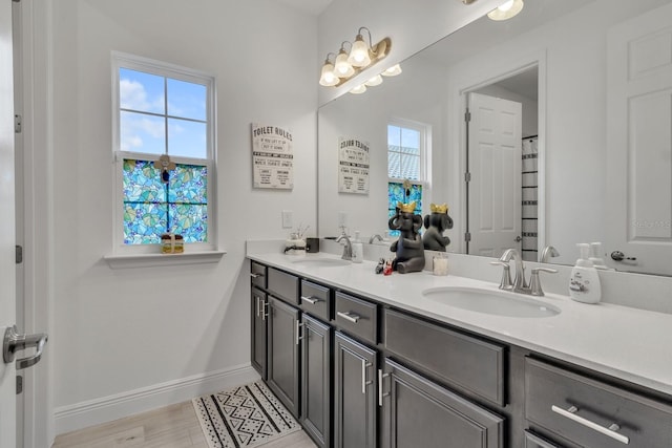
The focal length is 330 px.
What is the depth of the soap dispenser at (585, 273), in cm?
107.7
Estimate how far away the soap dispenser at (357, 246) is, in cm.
210.7
